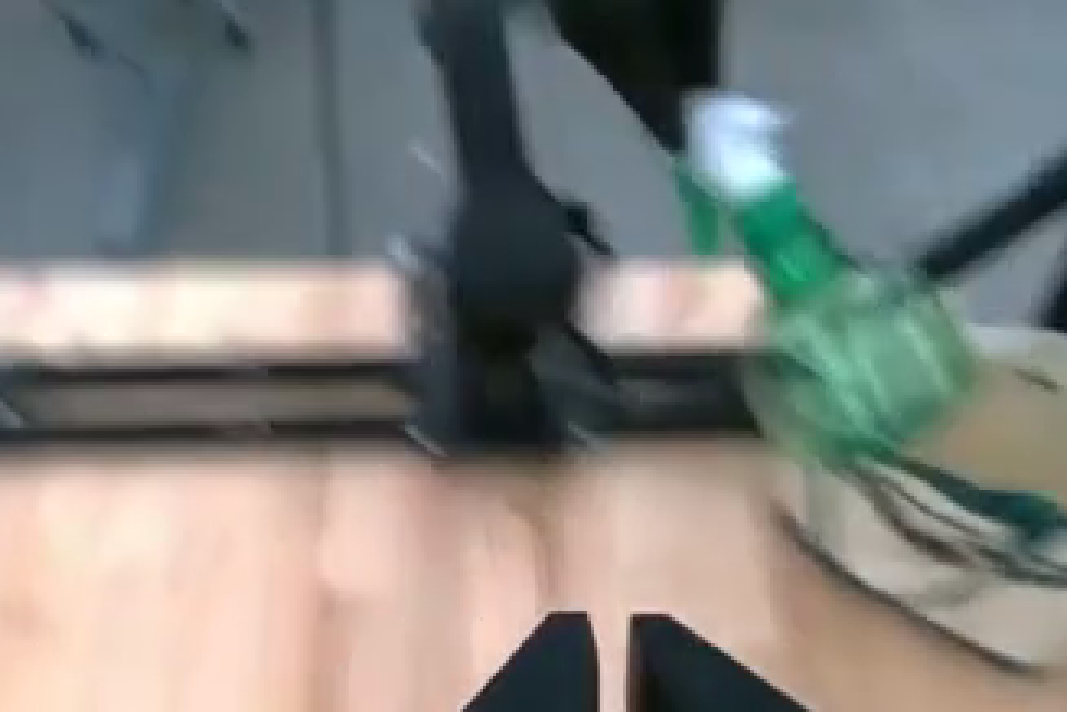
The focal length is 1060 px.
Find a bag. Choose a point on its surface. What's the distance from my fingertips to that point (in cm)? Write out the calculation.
Where the fingertips would meet: pixel (616, 671), depth ~ 11.0 cm
Bag: pixel (983, 514), depth ~ 52.4 cm
Forward = object depth - fingertip depth = 52.4 - 11.0 = 41.4 cm
Right of the fingertips ~ 22.2 cm
Down from the fingertips ~ -0.5 cm
Total distance = sqrt(forward**2 + right**2 + down**2) = sqrt(41.4**2 + 22.2**2 + (-0.5)**2) = 47.0 cm
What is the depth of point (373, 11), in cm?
280.8
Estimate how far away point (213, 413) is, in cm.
71.6
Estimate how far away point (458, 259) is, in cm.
60.1
